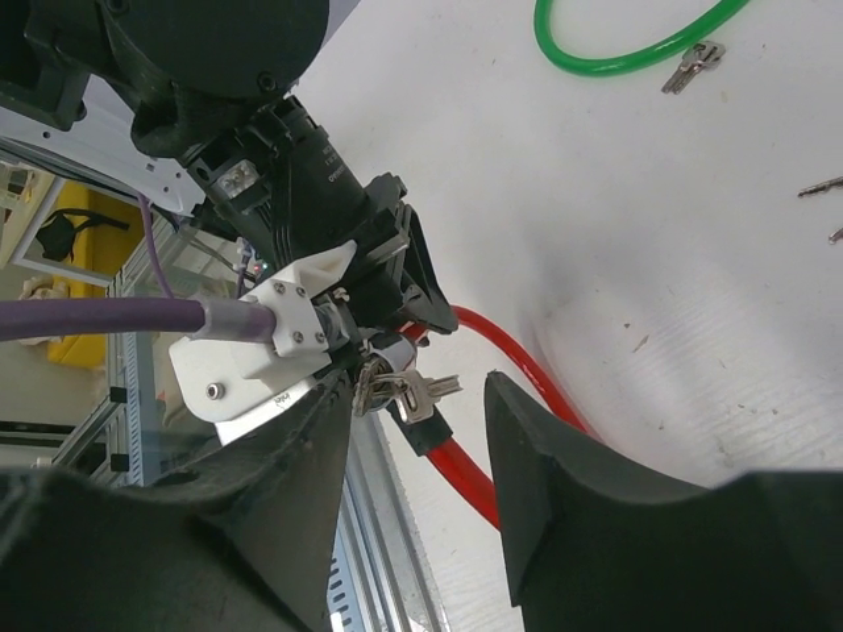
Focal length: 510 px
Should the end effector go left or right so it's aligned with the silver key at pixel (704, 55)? right
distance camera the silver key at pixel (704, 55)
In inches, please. 14.3
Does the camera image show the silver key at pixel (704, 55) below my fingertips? no
